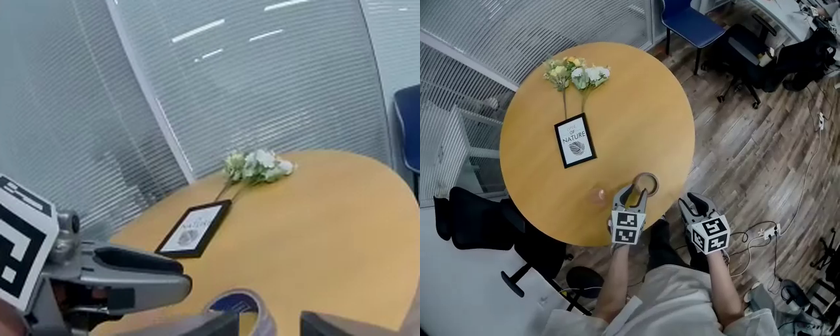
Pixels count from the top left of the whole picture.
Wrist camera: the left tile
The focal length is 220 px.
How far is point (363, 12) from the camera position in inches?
32.78

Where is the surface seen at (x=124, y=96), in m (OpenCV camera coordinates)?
(-0.397, -0.330, 1.026)

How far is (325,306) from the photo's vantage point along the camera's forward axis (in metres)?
0.212

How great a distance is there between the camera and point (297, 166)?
68.6 centimetres

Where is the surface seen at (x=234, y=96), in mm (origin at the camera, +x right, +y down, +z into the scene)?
(101, -326, 996)

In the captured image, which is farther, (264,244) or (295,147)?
(295,147)

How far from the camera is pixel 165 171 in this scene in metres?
1.102

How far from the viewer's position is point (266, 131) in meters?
1.023

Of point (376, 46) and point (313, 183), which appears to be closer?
point (313, 183)

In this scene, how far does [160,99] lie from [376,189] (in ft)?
3.048

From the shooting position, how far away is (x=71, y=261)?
16.1 cm

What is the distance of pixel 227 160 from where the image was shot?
0.840m

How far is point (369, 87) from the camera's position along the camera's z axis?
36.34 inches

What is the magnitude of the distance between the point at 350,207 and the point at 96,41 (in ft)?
3.936

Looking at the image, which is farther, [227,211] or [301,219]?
[227,211]

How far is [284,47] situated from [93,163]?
3.452ft

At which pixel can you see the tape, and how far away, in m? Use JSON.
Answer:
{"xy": [247, 320], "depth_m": 0.250}

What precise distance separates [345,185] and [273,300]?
1.071 ft
